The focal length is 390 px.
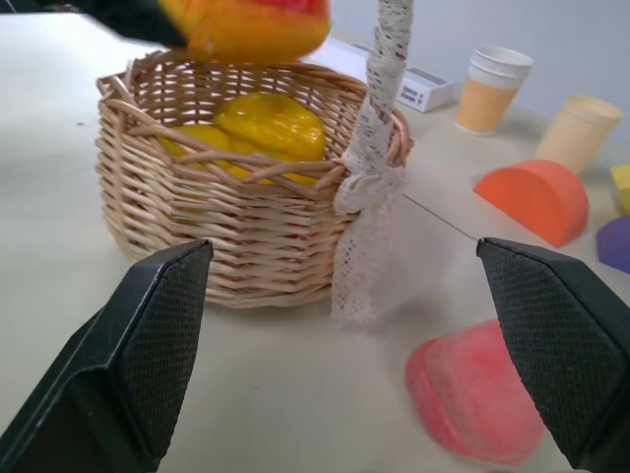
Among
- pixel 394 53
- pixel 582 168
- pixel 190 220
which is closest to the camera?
pixel 394 53

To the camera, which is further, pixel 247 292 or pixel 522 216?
pixel 522 216

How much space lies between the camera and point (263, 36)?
8.03 inches

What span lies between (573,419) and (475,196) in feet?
1.20

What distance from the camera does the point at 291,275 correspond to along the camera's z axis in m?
0.22

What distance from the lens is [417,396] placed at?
0.657ft

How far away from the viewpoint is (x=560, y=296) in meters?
0.07

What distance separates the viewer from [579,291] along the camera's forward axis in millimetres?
67

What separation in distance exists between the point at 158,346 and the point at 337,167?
138 millimetres

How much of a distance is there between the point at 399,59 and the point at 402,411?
6.99 inches

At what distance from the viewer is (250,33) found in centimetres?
20.1

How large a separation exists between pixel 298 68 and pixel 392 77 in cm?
17.0

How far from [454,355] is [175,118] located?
0.822ft

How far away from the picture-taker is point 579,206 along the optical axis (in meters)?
0.36

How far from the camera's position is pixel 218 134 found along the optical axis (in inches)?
11.63

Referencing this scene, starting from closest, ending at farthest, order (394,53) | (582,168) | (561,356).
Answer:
(561,356) → (394,53) → (582,168)

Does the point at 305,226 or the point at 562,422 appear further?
the point at 305,226

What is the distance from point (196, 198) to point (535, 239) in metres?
0.32

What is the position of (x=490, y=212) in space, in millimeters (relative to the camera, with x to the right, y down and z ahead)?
(177, -23, 380)

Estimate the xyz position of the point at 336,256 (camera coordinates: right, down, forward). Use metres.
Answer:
(0.015, 0.012, 0.217)

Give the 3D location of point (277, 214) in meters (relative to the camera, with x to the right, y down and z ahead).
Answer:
(-0.016, -0.010, 0.190)

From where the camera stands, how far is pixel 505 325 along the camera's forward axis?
0.294ft

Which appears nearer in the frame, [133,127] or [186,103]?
[133,127]
